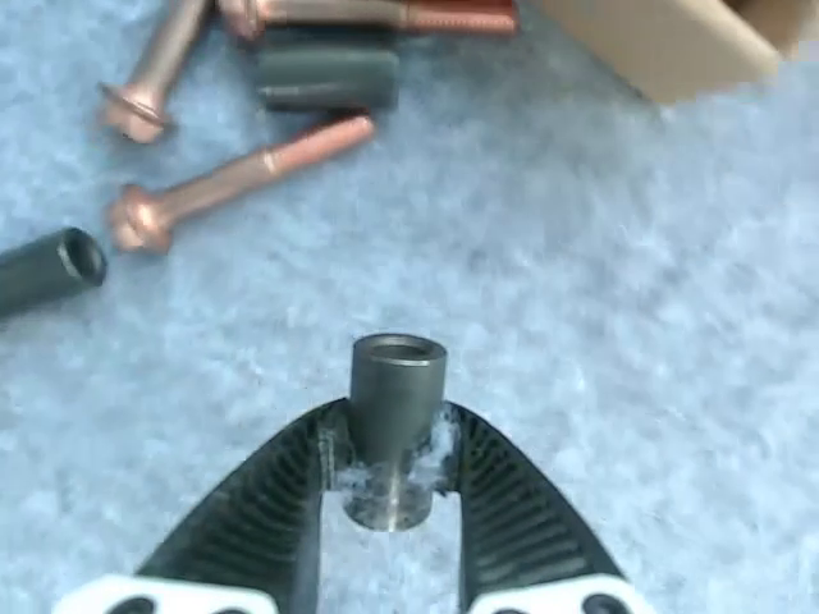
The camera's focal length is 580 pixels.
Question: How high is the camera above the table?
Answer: Approx. 16.6 centimeters

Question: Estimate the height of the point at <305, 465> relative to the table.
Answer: Approx. 7.1 centimeters

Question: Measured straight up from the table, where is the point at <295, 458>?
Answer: Approx. 7.0 centimeters

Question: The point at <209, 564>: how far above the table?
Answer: Approx. 9.5 centimeters

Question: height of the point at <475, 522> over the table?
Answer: Approx. 8.4 centimeters

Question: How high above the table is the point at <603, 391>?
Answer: Approx. 0.0 centimeters

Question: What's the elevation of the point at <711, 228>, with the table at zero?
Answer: Approx. 0.0 centimeters

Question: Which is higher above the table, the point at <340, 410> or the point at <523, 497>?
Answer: The point at <523, 497>

